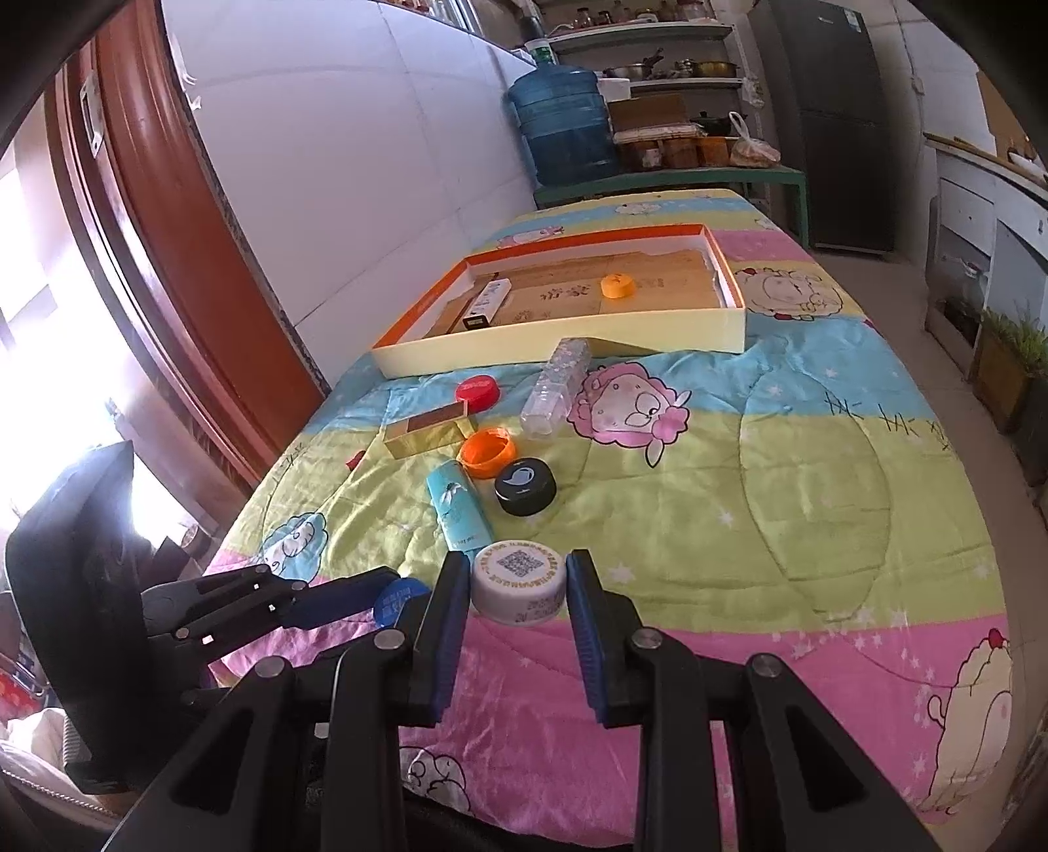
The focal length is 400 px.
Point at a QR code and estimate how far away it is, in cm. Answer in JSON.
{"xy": [518, 563], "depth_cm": 12.0}
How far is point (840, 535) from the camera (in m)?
0.13
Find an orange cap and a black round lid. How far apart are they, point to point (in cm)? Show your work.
Orange cap: at (485, 451), depth ≈ 23.5 cm
Black round lid: at (525, 486), depth ≈ 19.4 cm
Difference in the image plane ≈ 2.9 cm
Depth difference = 23.5 − 19.4 = 4.1 cm
Distance = √(difference in the image plane² + depth difference²) = √(2.9² + 4.1²) = 5.0 cm
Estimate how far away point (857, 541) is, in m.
0.13
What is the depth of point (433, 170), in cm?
53.9
